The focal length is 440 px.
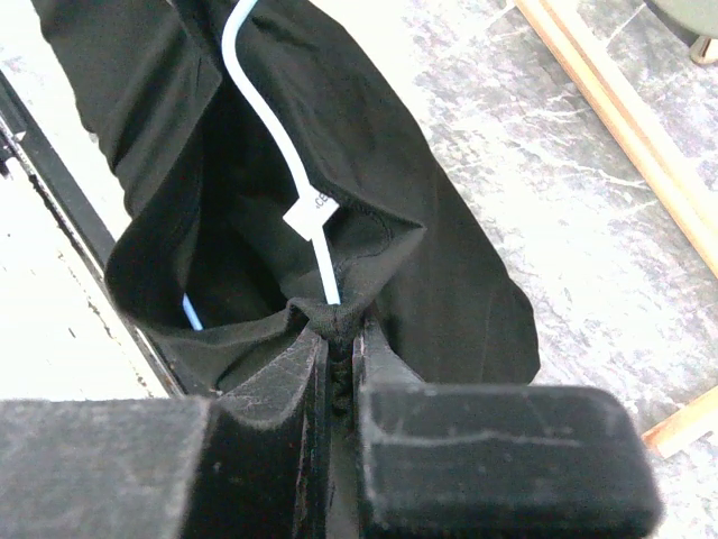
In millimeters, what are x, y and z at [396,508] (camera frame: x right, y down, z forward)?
(2, 16, 29)

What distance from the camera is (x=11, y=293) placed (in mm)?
391

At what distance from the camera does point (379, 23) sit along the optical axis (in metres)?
0.399

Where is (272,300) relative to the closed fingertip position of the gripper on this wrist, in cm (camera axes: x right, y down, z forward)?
(-4.3, 0.0, 6.6)

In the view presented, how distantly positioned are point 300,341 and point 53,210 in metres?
0.397

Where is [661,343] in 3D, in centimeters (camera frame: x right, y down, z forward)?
(25.0, 6.5, 37.1)

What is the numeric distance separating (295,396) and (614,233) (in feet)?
1.246

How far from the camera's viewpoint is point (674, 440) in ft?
1.122

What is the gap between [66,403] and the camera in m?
0.034

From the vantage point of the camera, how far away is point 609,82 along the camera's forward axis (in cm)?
34.7

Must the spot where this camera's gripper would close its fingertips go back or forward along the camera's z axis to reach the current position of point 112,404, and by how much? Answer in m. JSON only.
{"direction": "back", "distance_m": 0.116}

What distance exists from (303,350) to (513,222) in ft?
1.031

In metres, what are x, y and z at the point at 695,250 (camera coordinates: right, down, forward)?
(0.282, -0.013, 0.376)

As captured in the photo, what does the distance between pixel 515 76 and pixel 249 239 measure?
0.991 feet

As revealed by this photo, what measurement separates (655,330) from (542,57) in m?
0.258

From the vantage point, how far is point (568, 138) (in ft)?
1.267

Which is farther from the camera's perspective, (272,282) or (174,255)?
(272,282)

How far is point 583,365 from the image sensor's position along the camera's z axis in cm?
37.2

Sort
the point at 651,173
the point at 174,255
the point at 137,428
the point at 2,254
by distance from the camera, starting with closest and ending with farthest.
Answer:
the point at 137,428 < the point at 174,255 < the point at 651,173 < the point at 2,254

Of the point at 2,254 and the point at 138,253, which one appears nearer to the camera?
the point at 138,253

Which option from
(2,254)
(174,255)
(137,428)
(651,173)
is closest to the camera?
(137,428)

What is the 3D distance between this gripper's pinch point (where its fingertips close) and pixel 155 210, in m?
0.094

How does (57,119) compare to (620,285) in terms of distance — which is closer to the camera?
(620,285)

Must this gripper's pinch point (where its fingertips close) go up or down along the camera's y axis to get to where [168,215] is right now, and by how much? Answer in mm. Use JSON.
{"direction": "up", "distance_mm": 38}

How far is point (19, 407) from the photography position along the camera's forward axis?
1.33 inches

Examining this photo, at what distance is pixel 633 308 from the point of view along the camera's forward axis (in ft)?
1.227

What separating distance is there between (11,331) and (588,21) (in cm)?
58.7
